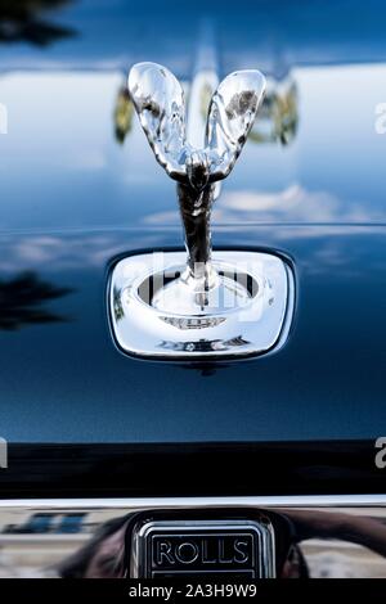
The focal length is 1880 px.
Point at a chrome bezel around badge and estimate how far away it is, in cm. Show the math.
Location: (207, 323)
Edges: (111, 310), (294, 305)
Apparent size = sqrt((294 - 111)^2 + (310 - 305)^2) = 183 px
Real size ≈ 9.3 cm
Depth = focal length * real size / apparent size = 1880 * 9.3 / 183 = 95.5 cm
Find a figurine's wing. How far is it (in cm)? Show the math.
Location: (161, 115)
Edges: (146, 63), (180, 180)
Apparent size = sqrt((180 - 146)^2 + (180 - 63)^2) = 122 px
Real size ≈ 6.1 cm
Depth = focal length * real size / apparent size = 1880 * 6.1 / 122 = 94.0 cm
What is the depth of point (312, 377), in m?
0.928
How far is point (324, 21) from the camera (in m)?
1.353
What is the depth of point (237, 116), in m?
0.959
